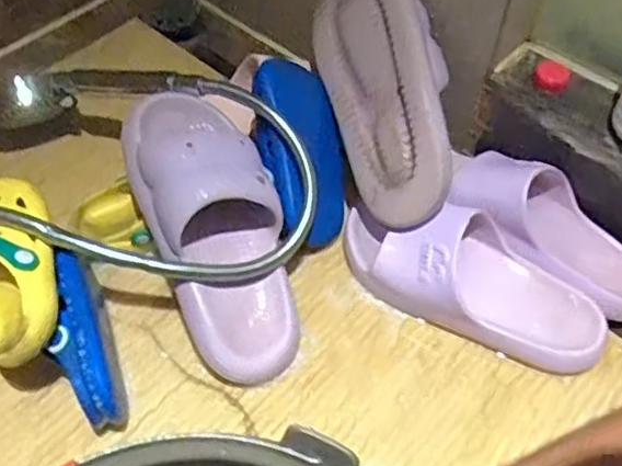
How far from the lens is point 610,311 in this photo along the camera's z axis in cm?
60.0

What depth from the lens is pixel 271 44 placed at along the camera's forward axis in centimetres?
86.6

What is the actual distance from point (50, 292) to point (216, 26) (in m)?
0.49

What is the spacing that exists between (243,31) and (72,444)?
0.55 m

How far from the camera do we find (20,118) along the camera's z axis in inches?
27.01

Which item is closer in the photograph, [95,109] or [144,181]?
[144,181]

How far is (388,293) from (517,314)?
112 mm

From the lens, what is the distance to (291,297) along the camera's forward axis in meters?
0.59

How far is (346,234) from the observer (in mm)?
647

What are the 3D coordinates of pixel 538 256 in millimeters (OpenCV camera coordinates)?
(206, 21, 618)

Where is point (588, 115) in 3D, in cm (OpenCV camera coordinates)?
(25.1, -10.6, 61.7)

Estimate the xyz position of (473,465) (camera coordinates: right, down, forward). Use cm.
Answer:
(12.8, 18.3, 53.8)

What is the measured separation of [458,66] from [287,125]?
188mm

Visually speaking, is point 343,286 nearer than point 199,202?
No

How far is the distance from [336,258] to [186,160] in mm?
176

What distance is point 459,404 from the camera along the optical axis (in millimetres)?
572

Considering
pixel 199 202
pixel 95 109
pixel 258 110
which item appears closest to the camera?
pixel 199 202

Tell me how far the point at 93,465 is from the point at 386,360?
0.29 m

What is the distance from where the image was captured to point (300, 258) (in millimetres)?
649

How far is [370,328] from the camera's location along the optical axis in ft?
1.99

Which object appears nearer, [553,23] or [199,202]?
[199,202]

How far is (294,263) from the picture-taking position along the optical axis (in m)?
0.65

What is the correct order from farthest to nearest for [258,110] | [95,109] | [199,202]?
[95,109] → [258,110] → [199,202]
